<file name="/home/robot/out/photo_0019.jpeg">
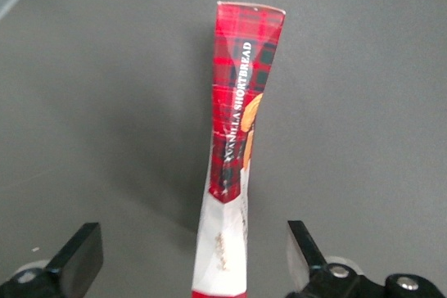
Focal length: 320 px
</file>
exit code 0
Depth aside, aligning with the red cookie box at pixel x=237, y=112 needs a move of 0.03 m to the right and 0.05 m up.
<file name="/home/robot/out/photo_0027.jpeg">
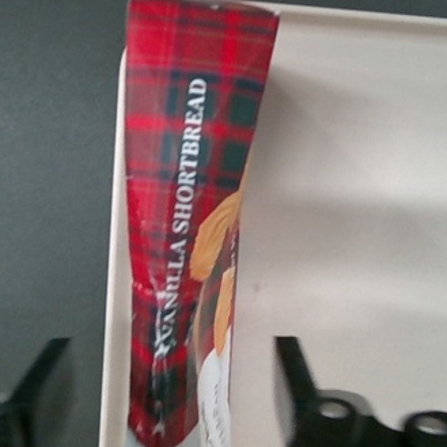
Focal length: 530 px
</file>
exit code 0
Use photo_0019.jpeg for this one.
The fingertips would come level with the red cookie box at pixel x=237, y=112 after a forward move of 0.04 m.
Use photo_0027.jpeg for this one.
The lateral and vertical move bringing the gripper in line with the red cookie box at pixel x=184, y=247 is 0.01 m to the right and 0.04 m up.
